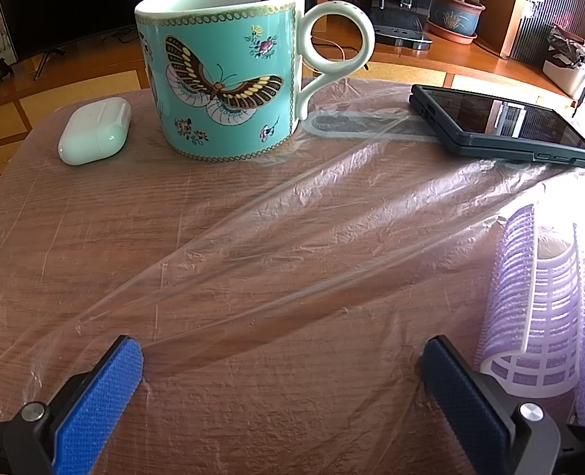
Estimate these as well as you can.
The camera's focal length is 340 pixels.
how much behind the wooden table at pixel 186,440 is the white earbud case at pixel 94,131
73 mm

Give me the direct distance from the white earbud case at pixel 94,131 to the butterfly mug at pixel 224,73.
91 mm

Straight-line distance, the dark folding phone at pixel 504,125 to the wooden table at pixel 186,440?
242 mm

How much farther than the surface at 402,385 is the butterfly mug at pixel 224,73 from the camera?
26 mm

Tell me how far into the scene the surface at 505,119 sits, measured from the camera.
189 mm

